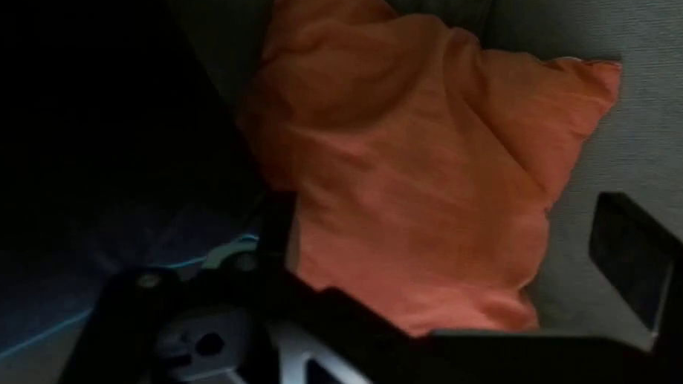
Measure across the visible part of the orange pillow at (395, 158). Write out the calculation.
Physical size ~ 33.7 cm
Edges: (243, 109), (548, 209)
Size in the image = sqrt((548 - 243)**2 + (209 - 109)**2) = 321 px
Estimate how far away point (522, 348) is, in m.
0.09
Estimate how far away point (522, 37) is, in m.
0.68
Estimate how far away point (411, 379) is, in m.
0.07
